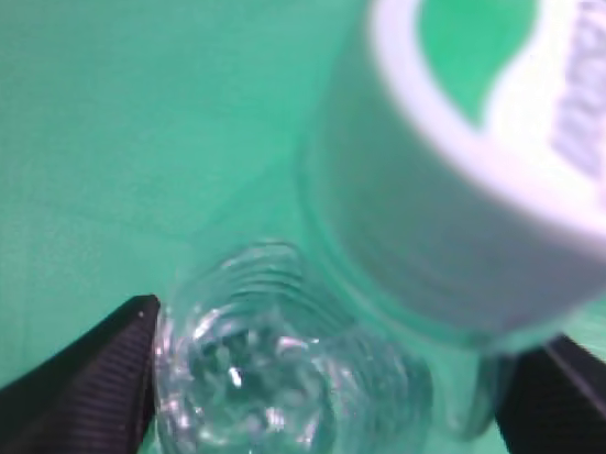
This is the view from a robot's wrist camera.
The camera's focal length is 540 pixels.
Question: Is it more than 7 in from the camera to the point at (3,12)?
Answer: yes

Question: Could you estimate how far the point at (175,179) is from the camera? Tell me briefly.
Answer: That's 9.6 in.

Question: How far is it from the point at (28,35) over to the point at (175,179)? Tell me briefly.
Answer: Close to 4.3 in.

Question: Which lies at a shorter distance from the camera: the point at (50,259) or the point at (28,35)? Tell me briefly.
Answer: Should be the point at (50,259).

Question: delta depth the point at (64,141) vs the point at (583,390)? Tell me briefly.
Answer: By about 6.3 in.

